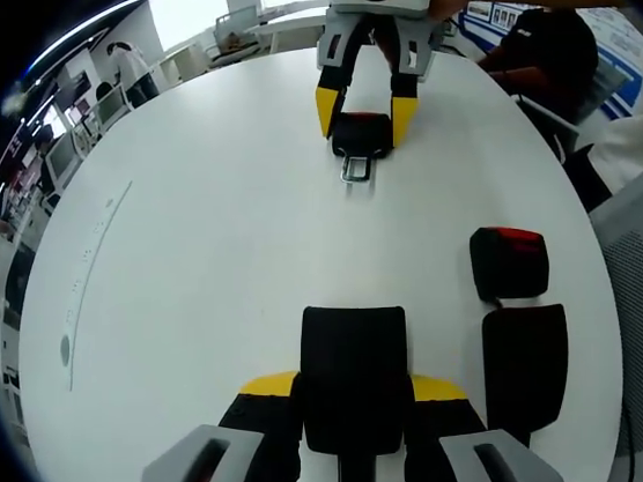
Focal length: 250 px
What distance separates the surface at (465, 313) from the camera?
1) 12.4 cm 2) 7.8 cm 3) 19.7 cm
1

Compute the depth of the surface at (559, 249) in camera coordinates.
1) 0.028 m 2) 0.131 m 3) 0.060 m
2

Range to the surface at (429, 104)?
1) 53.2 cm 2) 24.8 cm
2

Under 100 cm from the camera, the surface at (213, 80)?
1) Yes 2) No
1

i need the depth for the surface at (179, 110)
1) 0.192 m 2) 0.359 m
2

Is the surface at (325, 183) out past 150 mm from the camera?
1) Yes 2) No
1

